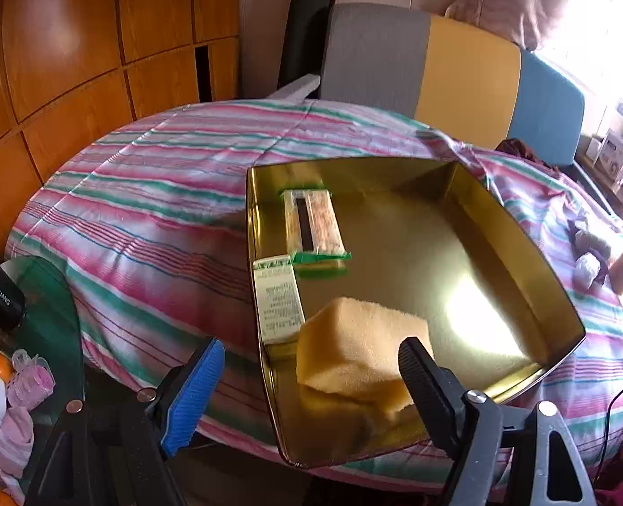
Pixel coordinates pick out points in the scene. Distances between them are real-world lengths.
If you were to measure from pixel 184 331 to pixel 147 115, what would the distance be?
87.7 centimetres

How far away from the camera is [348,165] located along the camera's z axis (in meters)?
0.31

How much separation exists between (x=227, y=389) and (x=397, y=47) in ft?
3.60

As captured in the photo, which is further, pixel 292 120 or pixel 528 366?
pixel 292 120

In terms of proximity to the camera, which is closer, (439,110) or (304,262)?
(304,262)

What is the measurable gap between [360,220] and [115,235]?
294 mm

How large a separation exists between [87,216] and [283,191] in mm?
292

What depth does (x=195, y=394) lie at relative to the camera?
78 millimetres

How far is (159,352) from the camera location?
0.19 m

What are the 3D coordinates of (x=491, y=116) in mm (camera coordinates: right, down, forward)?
(672, -518, 775)

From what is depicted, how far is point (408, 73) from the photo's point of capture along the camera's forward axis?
0.80m

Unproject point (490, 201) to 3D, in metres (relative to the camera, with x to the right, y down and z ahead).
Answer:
(0.211, -0.063, 0.273)

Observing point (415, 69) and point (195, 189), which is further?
point (415, 69)

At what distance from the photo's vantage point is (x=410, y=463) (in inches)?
5.63

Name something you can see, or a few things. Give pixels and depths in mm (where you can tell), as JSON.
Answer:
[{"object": "white printed box", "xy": [279, 303], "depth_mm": 187}, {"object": "glass side table", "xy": [52, 324]}, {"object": "yellow sponge", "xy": [361, 350], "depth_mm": 127}, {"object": "green-edged snack bar", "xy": [314, 227], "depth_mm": 262}, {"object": "gold metal tray", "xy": [522, 247], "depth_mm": 232}]

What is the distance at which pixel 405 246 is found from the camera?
0.28m

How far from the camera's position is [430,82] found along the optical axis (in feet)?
2.60

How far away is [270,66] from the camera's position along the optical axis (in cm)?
113.1
